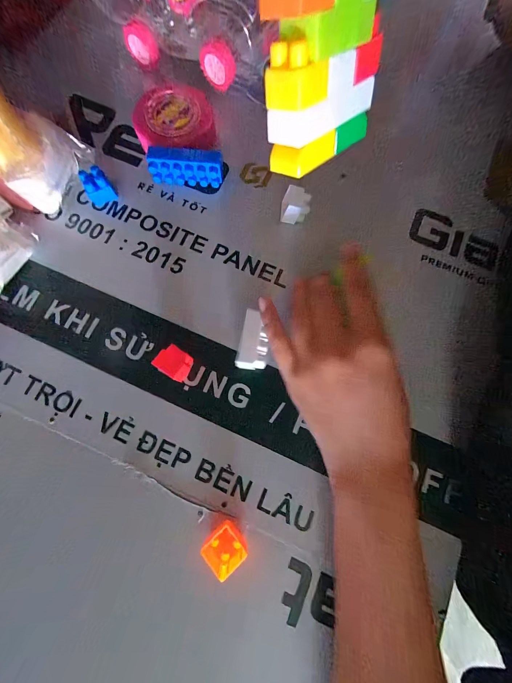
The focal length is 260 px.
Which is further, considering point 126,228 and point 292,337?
point 126,228

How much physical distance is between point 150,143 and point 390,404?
262mm

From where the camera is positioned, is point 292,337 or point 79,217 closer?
point 292,337

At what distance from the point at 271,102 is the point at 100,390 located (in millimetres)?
197

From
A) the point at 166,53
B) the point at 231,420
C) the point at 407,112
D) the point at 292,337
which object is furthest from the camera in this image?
the point at 407,112

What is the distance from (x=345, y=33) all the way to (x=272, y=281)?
0.422 ft

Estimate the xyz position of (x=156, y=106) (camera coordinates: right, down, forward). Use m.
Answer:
(-0.084, -0.199, 0.217)

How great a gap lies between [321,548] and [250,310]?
162 millimetres

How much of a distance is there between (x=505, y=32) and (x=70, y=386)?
17.78 inches

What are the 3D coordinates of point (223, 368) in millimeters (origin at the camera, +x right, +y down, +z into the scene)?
(-24, 20, 190)

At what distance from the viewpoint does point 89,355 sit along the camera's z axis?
19.0cm

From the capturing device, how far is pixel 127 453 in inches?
6.88

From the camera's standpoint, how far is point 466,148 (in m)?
0.297

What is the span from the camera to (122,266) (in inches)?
8.10

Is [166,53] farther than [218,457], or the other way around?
[166,53]

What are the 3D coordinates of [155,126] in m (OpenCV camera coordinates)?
(-0.084, -0.180, 0.214)

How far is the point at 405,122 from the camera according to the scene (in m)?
0.281

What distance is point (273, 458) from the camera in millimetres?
176

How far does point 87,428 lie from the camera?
7.00 inches

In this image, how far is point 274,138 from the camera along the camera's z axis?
0.120 metres

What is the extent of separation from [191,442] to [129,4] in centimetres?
35.7

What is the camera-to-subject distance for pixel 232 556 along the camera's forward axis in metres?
0.156

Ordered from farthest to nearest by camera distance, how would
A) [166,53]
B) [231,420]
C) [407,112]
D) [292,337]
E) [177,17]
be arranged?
[407,112], [166,53], [177,17], [231,420], [292,337]
